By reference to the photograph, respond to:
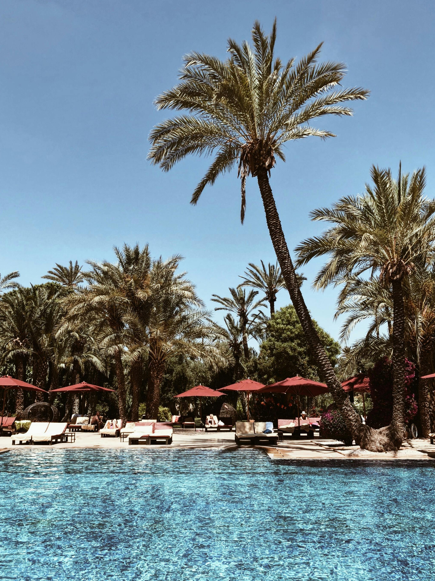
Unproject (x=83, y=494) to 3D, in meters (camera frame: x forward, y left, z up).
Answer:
(8.92, 2.58, -3.92)

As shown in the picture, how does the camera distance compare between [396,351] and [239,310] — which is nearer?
[396,351]

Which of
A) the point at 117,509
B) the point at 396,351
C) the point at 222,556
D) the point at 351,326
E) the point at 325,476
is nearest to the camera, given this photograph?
the point at 222,556

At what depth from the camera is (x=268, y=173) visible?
16.1 meters

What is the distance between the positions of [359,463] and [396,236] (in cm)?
735

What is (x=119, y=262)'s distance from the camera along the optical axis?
2890 cm

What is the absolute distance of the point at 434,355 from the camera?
20252 millimetres

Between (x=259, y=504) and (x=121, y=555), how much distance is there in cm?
321

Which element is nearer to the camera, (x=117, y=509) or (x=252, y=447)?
(x=117, y=509)

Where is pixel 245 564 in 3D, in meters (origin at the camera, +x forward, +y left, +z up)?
(5.36, -0.33, -3.15)

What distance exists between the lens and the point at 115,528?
22.2 ft

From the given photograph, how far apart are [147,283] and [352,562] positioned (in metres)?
23.5

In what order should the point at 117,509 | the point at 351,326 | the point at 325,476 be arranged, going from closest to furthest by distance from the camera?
the point at 117,509
the point at 325,476
the point at 351,326

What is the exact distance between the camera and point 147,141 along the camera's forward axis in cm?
1675

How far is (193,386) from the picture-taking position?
125 feet

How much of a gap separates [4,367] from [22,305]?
664 centimetres

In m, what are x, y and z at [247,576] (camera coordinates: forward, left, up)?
(5.03, -0.32, -3.09)

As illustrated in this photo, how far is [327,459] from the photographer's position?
13.0m

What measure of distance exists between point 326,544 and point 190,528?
1967 millimetres

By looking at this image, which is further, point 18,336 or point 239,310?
point 239,310

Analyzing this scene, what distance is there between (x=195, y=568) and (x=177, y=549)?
70 centimetres

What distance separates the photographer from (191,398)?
40.1 meters

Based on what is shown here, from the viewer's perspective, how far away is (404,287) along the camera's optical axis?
19.6 metres
